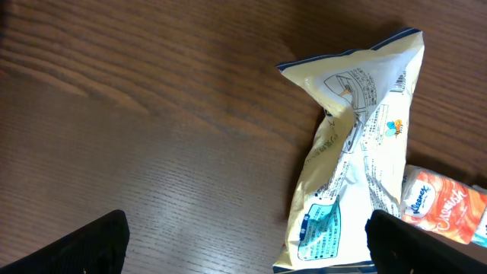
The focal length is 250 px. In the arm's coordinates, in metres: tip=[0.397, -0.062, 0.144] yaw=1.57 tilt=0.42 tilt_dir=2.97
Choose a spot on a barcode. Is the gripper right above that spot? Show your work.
Barcode: at (399, 86)
Spot straight below the gripper: (232, 164)
Gap right in the picture ≈ 0.132 m
Gap up in the picture ≈ 0.072 m
Picture right, in the arm's axes = (cos(yaw), sin(yaw)) = (cos(1.57), sin(1.57)) = (0.001, 1.000)
Picture up, in the arm's axes = (-sin(yaw), cos(yaw)) = (-1.000, 0.001)
Move = gap right × picture right + gap up × picture up = 0.132 × (0.001, 1.000) + 0.072 × (-1.000, 0.001) = (-0.072, 0.132) m
Target = tip + move = (0.397, -0.062) + (-0.072, 0.132) = (0.325, 0.070) m
Distance to move = √((-0.072)² + 0.132²) = 0.150 m
Lined up (within 0.02 m)? 0.150 ≥ 0.02, so no
